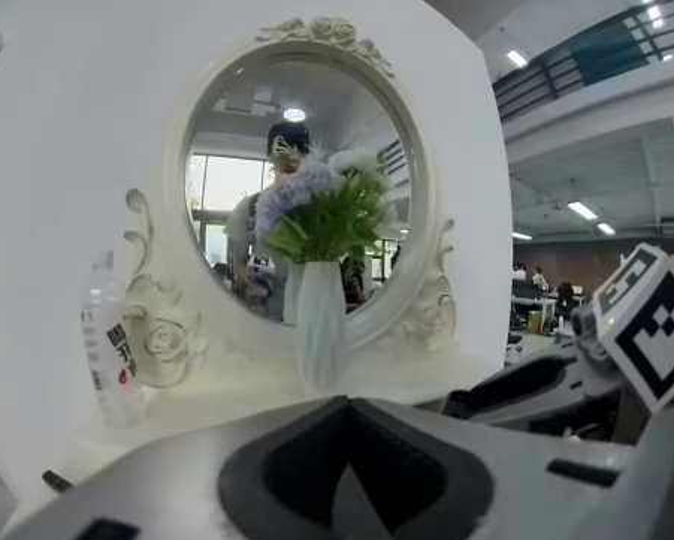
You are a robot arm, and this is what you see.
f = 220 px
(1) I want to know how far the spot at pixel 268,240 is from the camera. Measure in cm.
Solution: 31.5 cm.
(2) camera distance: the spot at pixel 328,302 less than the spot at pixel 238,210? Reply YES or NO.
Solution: YES.
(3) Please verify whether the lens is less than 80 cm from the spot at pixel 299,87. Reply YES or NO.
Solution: YES.
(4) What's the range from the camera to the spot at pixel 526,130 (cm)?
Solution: 184.5 cm.
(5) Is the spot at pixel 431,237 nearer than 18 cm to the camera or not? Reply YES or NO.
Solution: NO.
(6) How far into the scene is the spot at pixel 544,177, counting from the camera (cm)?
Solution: 269.9 cm.
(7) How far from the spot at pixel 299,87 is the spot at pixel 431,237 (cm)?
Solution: 42.5 cm.
